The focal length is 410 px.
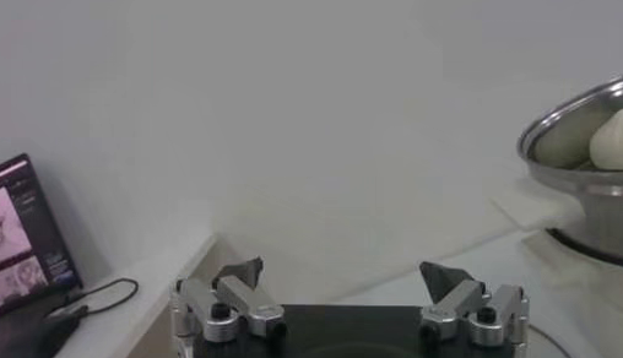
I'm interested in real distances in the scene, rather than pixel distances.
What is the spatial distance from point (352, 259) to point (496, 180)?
0.27 meters

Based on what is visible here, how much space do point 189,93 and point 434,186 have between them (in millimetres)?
444

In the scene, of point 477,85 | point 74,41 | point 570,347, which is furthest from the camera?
point 74,41

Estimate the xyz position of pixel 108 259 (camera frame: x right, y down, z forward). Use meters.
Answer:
(-0.389, 0.154, 0.789)

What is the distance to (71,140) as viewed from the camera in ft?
2.46

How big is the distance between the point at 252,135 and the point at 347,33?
0.756ft

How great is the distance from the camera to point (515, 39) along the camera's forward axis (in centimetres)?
60.6

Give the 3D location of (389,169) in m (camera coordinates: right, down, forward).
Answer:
(0.130, -0.016, 0.671)

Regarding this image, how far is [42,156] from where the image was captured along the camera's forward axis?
766 millimetres

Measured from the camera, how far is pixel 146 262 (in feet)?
2.40

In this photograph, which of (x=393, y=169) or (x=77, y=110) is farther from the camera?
(x=77, y=110)

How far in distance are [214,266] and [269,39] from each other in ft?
1.36

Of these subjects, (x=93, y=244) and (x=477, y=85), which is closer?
(x=477, y=85)

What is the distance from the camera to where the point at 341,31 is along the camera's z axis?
640mm

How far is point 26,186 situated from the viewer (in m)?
0.76

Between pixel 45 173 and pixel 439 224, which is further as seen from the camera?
pixel 45 173

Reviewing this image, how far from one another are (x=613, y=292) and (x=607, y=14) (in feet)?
1.57

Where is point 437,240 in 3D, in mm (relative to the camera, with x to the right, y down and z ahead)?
(213, 104, 679)

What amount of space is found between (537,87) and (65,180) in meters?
0.84

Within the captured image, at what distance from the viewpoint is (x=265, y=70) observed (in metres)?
0.67

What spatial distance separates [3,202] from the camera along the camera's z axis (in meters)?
0.77

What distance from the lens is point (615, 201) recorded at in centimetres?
26.7

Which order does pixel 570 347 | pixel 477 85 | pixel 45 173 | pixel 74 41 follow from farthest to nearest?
pixel 45 173, pixel 74 41, pixel 477 85, pixel 570 347
